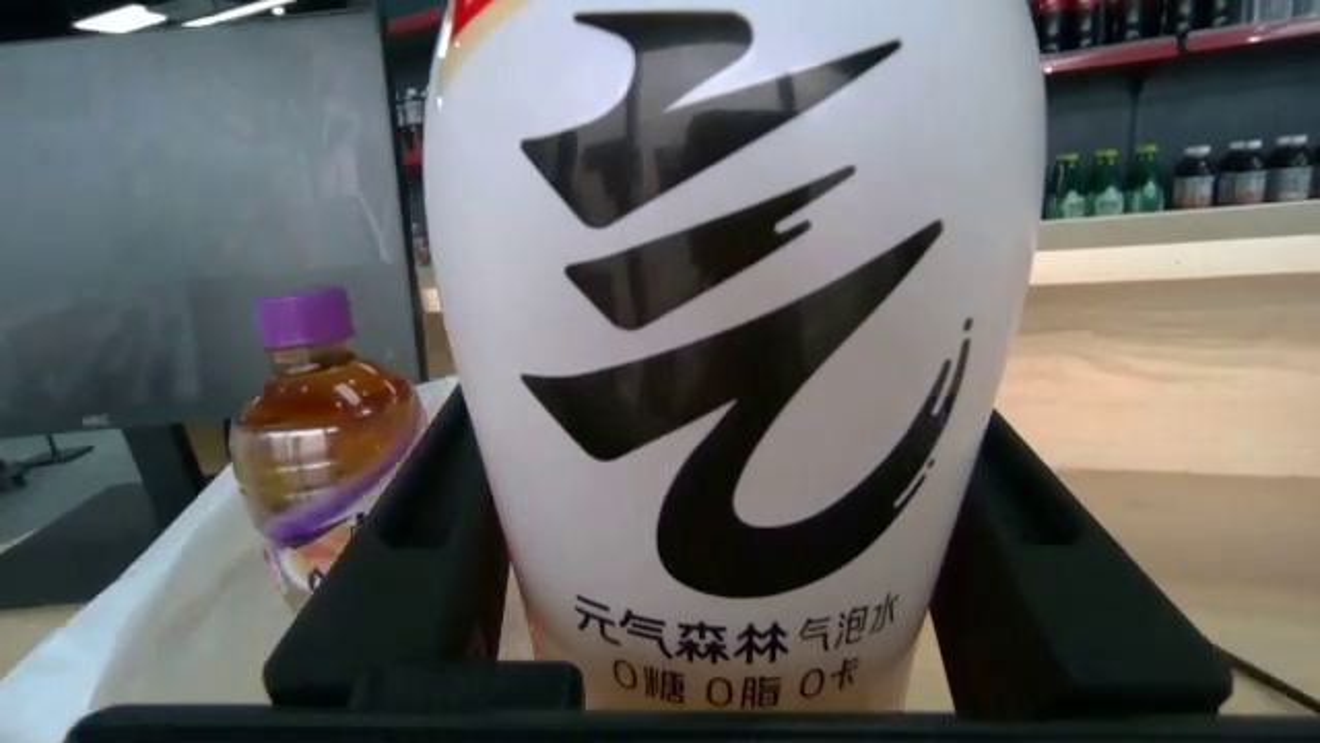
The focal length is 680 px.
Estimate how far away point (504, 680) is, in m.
0.061
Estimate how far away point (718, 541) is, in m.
0.071
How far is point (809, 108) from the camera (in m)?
0.054
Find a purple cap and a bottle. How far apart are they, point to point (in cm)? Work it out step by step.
Purple cap: pixel (304, 318), depth ≈ 22.7 cm
Bottle: pixel (326, 430), depth ≈ 21.9 cm
Offset in the image plane ≈ 3.9 cm
Depth offset = 22.7 − 21.9 = 0.8 cm
Straight-line distance = √(offset in the image plane² + depth offset²) = √(3.9² + 0.8²) = 4.0 cm
